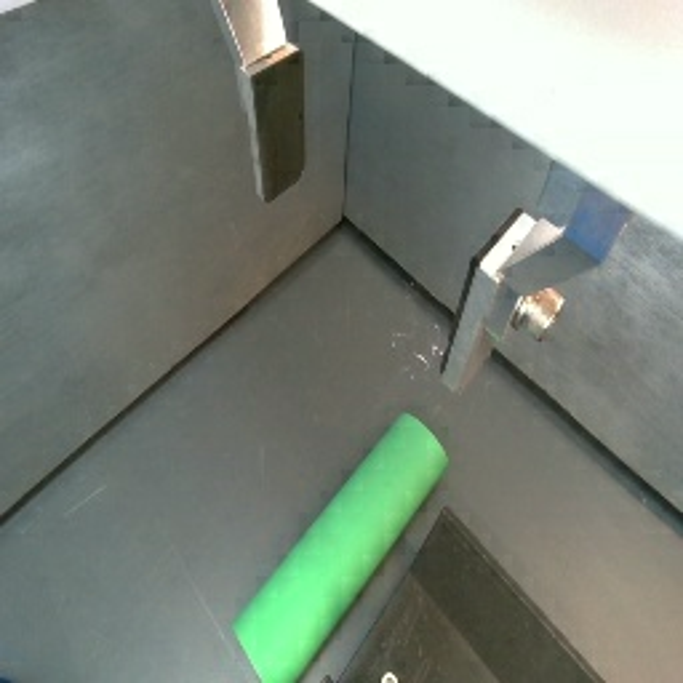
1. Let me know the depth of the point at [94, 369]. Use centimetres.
30
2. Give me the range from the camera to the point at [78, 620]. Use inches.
10
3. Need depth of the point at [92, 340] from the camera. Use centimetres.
30
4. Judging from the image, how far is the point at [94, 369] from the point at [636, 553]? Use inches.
15
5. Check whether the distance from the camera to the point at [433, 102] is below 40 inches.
yes
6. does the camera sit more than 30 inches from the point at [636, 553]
no
